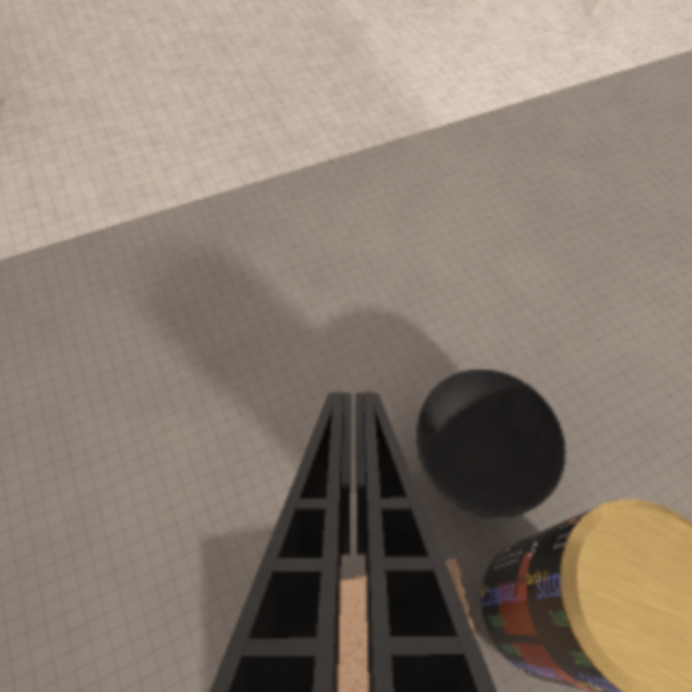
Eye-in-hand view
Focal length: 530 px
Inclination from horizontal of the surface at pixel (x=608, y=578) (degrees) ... 0
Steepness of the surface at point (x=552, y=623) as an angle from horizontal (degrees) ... 90
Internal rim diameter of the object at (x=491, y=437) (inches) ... 3
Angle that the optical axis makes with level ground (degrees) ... 63
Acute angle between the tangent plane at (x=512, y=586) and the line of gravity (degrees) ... 0
